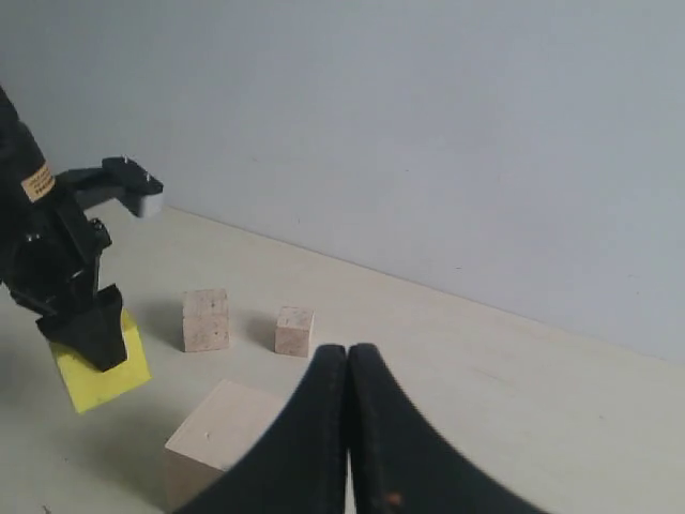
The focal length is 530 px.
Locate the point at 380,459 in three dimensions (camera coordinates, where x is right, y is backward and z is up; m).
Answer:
(0.005, -0.073, -0.031)

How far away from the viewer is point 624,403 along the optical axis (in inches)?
23.38

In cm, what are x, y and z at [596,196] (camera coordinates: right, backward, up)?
(30.1, -62.5, 4.7)

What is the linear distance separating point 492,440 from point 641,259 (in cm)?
28.9

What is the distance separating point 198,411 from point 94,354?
0.302ft

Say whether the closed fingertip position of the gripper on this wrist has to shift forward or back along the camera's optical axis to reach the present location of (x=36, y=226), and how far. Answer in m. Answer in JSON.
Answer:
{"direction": "forward", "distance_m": 0.211}

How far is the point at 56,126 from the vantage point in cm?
97.2

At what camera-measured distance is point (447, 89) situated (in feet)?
2.13

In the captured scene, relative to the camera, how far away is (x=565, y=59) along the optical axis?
583 mm

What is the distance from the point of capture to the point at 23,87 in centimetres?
96.8

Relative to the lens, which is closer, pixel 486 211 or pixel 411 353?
pixel 411 353

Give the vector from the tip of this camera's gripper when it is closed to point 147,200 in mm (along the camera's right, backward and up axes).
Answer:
(-140, -258, 59)

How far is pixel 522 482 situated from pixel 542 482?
0.02 meters

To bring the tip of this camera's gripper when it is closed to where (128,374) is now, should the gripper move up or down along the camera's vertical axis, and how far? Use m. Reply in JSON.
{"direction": "down", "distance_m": 0.078}

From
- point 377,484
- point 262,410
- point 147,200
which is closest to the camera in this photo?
point 377,484

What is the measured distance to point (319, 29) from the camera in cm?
68.7

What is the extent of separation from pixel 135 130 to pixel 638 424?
0.83m

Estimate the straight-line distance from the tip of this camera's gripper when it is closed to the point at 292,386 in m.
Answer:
0.47

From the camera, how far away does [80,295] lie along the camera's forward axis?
0.36 meters

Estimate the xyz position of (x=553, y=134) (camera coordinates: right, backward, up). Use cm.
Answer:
(24.8, -61.8, 11.9)

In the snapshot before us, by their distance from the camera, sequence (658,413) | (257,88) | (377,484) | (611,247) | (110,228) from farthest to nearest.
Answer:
(110,228), (257,88), (611,247), (658,413), (377,484)

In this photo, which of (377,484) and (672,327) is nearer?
(377,484)

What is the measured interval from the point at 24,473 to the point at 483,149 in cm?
58.2

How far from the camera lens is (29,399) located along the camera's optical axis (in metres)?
0.52

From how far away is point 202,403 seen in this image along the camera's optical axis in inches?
17.11

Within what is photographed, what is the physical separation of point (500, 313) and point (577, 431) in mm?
200
